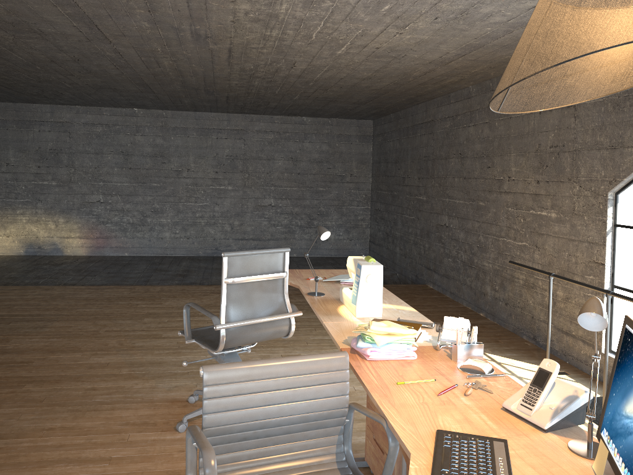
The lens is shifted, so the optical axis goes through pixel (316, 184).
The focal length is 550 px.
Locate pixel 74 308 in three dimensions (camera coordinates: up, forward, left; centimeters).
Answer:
(-127, 558, 247)

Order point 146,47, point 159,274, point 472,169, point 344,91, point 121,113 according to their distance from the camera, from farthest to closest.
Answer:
point 121,113, point 159,274, point 344,91, point 472,169, point 146,47

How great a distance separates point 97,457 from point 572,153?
3909 millimetres

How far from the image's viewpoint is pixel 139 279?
756 cm

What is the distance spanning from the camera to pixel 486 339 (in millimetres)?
4937

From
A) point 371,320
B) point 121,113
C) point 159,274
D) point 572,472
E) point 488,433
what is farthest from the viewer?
point 121,113

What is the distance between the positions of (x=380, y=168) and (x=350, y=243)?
5.20 ft

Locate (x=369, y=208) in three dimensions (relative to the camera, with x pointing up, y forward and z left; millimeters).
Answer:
(-461, 10370, -1016)

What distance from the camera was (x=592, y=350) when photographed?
161 inches

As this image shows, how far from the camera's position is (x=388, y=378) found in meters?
1.91

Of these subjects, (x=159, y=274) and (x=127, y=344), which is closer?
(x=127, y=344)

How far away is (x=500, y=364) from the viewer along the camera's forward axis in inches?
169

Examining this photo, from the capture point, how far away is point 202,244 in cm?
985

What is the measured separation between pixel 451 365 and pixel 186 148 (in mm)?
8324

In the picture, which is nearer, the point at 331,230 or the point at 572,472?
the point at 572,472

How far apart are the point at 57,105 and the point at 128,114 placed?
1.19 metres

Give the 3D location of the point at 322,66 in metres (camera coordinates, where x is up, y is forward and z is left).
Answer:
(1.16, 5.38, -0.06)

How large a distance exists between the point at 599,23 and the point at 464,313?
5309mm

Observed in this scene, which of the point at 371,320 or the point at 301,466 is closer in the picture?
the point at 301,466

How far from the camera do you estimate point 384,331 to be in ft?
6.94

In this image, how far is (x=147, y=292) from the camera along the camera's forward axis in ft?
21.0

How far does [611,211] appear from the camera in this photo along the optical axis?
3.98 m

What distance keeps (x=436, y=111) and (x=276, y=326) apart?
4.87 m
